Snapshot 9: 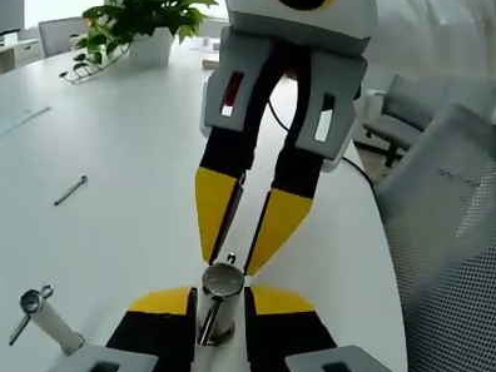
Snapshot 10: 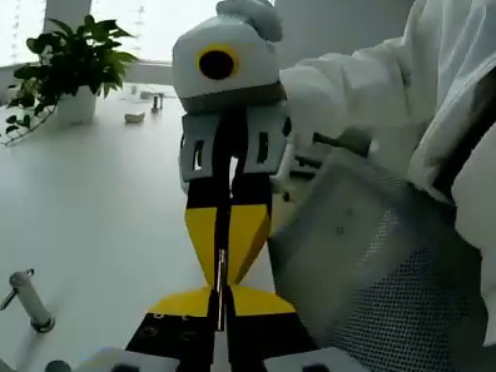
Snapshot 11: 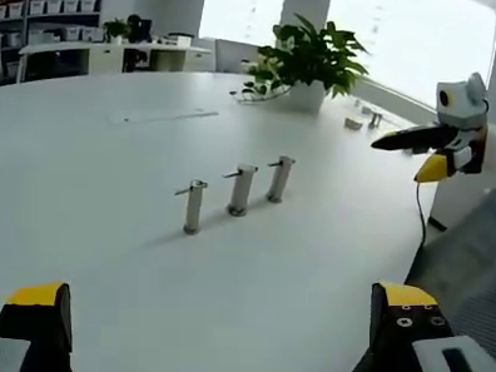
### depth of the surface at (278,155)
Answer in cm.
53.0

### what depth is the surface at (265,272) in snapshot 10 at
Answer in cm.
31.5

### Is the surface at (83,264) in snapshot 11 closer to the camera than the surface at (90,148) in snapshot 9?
Yes

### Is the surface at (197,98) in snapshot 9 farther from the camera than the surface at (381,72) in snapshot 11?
No

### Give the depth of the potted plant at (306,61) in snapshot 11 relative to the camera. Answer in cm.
85.3

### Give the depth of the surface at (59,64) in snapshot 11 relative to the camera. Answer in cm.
297.7

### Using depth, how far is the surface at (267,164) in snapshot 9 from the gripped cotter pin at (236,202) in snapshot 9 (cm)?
20.9

